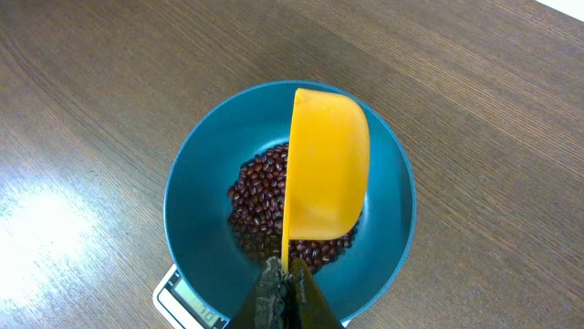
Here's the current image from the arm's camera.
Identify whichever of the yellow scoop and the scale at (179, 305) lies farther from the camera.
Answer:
The scale.
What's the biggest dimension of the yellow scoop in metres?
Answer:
0.054 m.
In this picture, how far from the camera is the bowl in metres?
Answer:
0.247 m.
